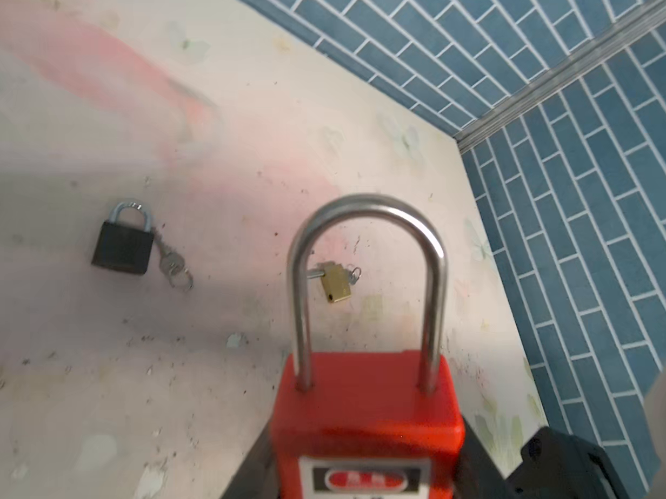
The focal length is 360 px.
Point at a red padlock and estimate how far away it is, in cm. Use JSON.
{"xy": [367, 428], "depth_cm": 7.3}
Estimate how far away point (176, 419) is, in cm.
24.1
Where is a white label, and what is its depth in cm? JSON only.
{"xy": [341, 484], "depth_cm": 7.6}
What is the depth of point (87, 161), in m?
0.267
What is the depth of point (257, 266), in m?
0.329
